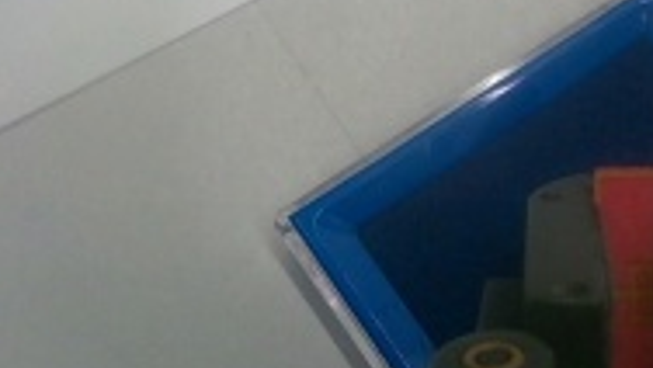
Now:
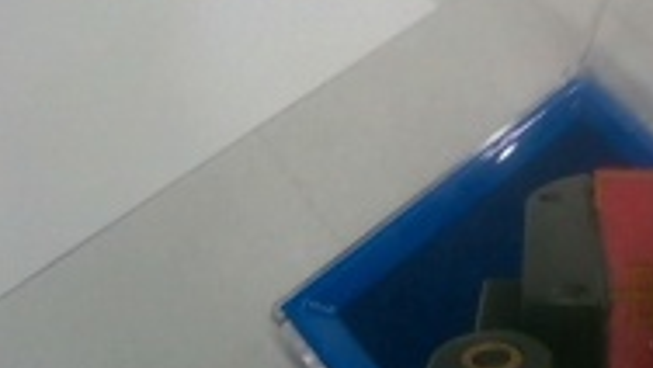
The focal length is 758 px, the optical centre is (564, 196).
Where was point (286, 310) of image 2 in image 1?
[293, 220]
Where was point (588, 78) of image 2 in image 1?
out of view
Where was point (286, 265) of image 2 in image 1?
[287, 163]
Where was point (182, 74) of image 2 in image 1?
out of view
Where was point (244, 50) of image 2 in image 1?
out of view
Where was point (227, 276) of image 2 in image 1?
[217, 168]
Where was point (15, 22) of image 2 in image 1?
out of view
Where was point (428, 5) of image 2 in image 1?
out of view
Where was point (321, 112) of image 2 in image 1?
out of view
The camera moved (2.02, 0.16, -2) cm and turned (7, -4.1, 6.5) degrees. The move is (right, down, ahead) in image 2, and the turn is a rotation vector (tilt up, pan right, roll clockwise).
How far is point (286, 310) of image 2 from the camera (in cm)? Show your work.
Same point in image 1: (293, 220)
Lens distortion: small
Corrected for the turn = (293, 220) rotated by (-7, 4.1, -6.5) degrees = (359, 339)
Shift in x = 359 - 286 = 73 px
Pixels from centre = 359 - 564 = -205 px
Depth = (focal length * move right - pixels from centre * move ahead) / shift = (758 * 2.02 - (-205) * (-2)) / 73 = (1531.16 - 410) / 73 = 1121.16 / 73 = 15.4 cm
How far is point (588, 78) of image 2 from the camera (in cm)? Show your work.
Same point in image 1: out of view, so can't triangulate
Depth ~ 17.0 cm
